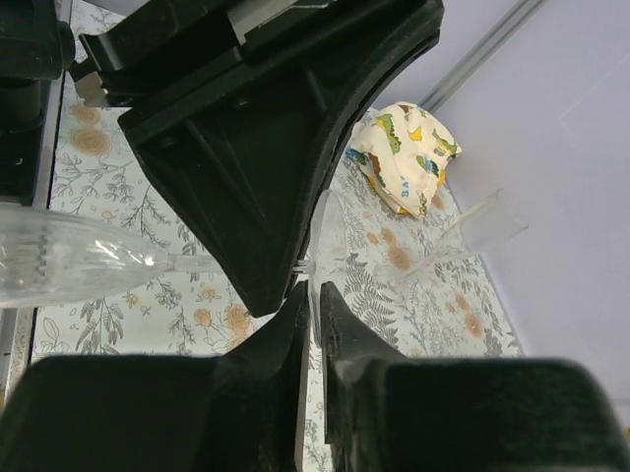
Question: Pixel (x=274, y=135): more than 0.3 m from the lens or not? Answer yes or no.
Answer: no

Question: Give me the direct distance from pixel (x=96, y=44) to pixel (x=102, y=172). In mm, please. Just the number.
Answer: 358

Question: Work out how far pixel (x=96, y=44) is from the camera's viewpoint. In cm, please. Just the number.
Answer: 10.1

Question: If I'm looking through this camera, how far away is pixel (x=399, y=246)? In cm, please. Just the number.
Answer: 63.2

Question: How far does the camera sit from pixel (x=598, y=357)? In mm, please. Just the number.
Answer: 610

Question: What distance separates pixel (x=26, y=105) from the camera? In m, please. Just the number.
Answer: 0.359

